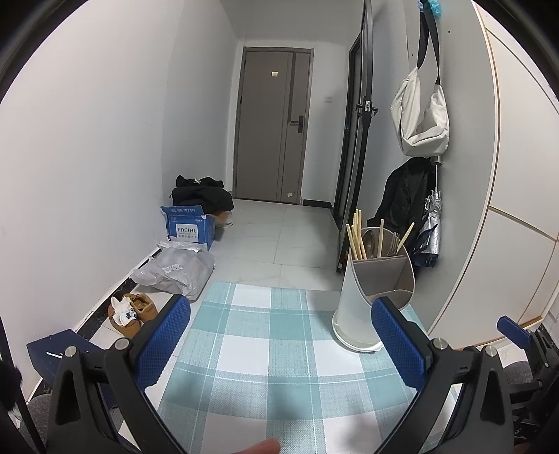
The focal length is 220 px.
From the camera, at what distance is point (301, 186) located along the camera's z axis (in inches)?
101.12

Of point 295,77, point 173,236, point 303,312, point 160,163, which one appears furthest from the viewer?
point 295,77

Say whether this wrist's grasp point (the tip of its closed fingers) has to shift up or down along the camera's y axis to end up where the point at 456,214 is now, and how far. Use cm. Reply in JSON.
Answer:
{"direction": "up", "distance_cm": 10.1}

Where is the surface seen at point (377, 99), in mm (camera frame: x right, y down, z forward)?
(562, -795, 955)

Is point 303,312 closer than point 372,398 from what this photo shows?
No

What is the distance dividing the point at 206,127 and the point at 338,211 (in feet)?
5.258

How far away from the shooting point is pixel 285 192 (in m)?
2.622

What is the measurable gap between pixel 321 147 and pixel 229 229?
1464 mm

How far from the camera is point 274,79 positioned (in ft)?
6.699

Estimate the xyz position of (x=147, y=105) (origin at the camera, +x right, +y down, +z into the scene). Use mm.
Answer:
(-712, -721, 840)

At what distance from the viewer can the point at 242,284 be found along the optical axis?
1.453 ft

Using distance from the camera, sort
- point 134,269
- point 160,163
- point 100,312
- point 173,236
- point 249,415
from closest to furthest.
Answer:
point 249,415
point 100,312
point 134,269
point 160,163
point 173,236

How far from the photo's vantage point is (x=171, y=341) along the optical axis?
0.078 metres

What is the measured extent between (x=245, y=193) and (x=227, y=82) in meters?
1.433

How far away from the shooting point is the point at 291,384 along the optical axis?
9.79 inches

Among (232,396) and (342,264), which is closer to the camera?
(232,396)

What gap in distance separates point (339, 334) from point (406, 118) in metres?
0.585

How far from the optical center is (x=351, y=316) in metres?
0.288

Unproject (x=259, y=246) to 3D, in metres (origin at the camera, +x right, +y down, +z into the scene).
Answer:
(-0.143, 0.059, 1.551)

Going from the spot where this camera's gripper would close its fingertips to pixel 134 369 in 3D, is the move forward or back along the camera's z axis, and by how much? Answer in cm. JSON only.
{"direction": "back", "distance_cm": 8.0}

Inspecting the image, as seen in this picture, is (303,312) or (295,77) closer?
(303,312)

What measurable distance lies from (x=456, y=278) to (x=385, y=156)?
2.427 feet

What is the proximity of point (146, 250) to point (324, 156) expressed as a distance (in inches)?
83.09

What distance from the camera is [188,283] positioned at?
0.891 metres

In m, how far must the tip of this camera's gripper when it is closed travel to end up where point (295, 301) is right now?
0.297

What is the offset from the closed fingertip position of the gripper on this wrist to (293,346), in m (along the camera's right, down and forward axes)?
(0.023, 0.138, 0.183)

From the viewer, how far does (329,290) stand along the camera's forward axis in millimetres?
1135
